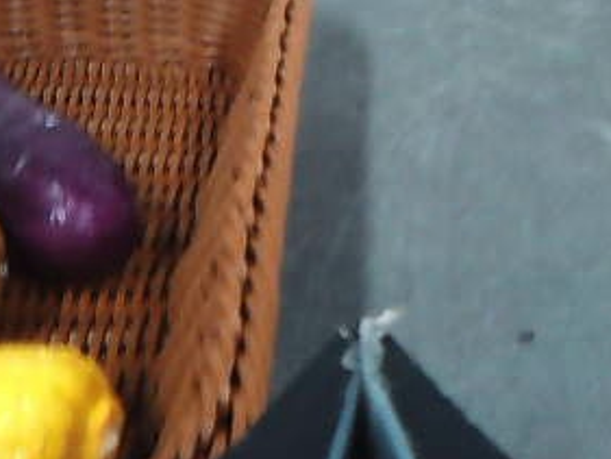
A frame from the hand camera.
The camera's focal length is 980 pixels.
Depth to the purple eggplant at (14, 153), please. Use centimetres.
28.8
How big is the depth gap between the point at (159, 188) and the point at (142, 309)? Use centimetres.
4.8
Is the point at (140, 149) more in the foreground than the wicker basket at (251, 157)? True or false?
False
What's the distance to the point at (559, 231) from the camera position? Use centimetres.
33.9
For my depth test, please say which of the point at (7, 53) and the point at (320, 344) is the farther object.
point at (7, 53)
The point at (444, 144) is how far from the camera? Use centimetres.
37.9
If I drew a straight line from the point at (142, 309) to the purple eggplant at (14, 153), how long would it be? Use centimetres.
5.8
